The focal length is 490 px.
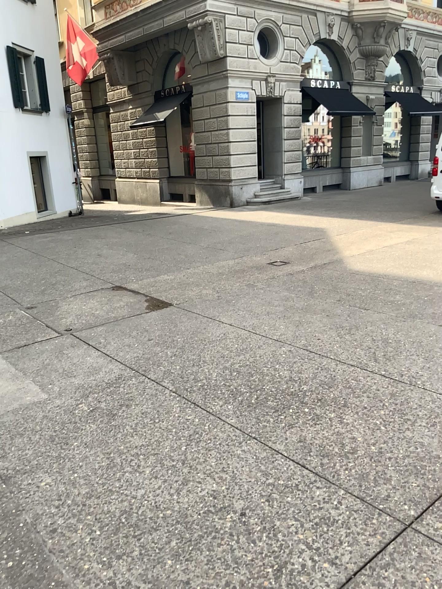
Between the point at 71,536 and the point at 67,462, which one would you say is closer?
the point at 71,536

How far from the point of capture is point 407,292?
4887 millimetres

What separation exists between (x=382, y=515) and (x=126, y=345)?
251cm

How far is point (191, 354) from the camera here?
3752 mm

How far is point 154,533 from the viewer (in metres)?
1.97

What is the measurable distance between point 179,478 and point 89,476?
0.44m

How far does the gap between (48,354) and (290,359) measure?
1.91m

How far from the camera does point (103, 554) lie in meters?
1.89

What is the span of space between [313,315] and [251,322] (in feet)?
1.86

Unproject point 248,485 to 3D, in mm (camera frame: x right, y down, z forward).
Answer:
(130, 896, 2225)

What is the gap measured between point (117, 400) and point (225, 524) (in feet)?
4.29

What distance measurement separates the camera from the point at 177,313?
477 cm

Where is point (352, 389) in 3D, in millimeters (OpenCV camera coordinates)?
(819, 625, 3039)

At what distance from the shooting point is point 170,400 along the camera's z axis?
3.05m

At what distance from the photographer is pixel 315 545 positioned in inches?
73.5

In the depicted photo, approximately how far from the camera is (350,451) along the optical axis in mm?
2424

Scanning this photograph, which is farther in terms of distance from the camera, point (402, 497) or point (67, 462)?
point (67, 462)

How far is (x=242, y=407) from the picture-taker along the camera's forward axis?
292 centimetres

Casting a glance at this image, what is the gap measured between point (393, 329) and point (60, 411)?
2.62 meters

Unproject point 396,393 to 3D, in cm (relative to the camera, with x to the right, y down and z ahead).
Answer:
(105, 63, 294)
